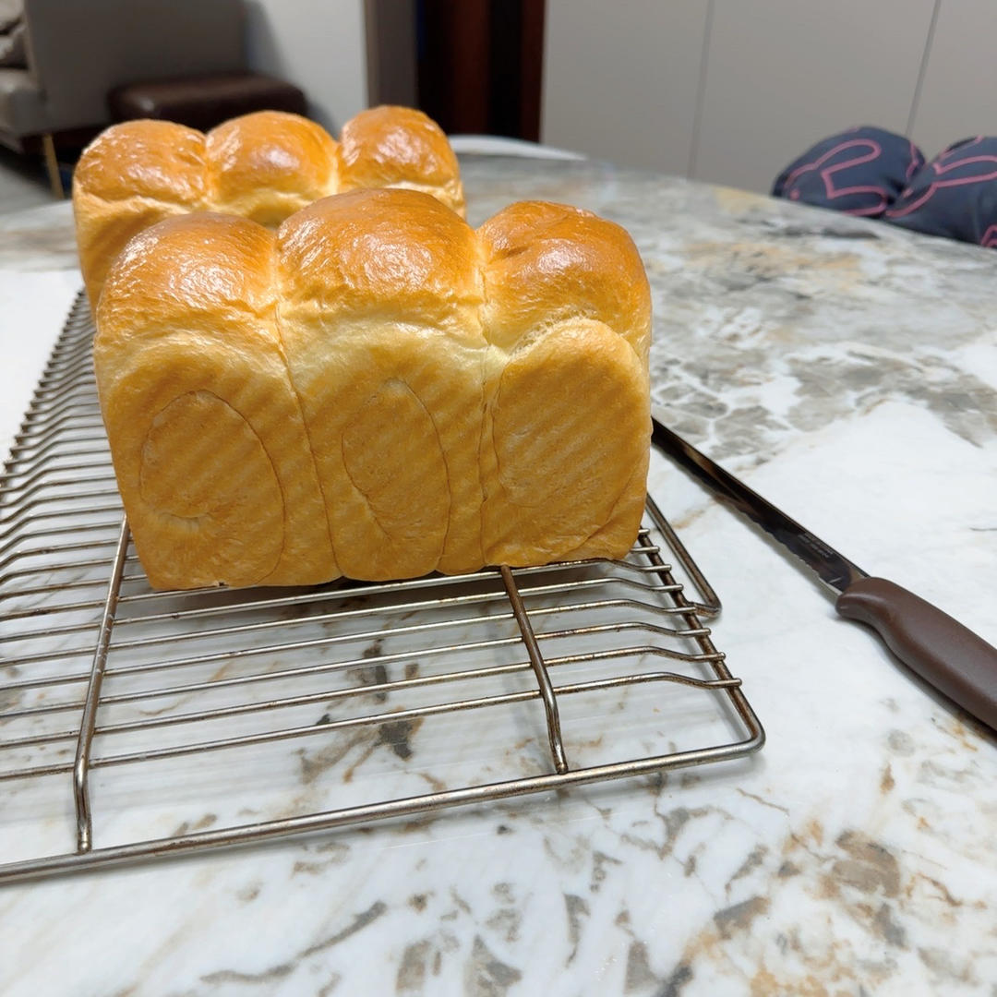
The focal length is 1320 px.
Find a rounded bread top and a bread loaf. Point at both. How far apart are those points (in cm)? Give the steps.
Rounded bread top: at (378, 258), depth ≈ 47.5 cm
Bread loaf: at (374, 389), depth ≈ 48.2 cm
Offset in the image plane ≈ 4.7 cm
Depth offset = 48.2 - 47.5 = 0.7 cm
Straight-line distance = sqrt(offset in the image plane^2 + depth offset^2) = sqrt(4.7^2 + 0.7^2) = 4.8 cm
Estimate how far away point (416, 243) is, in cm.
48.1
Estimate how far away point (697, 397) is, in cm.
68.8
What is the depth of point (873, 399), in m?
0.678
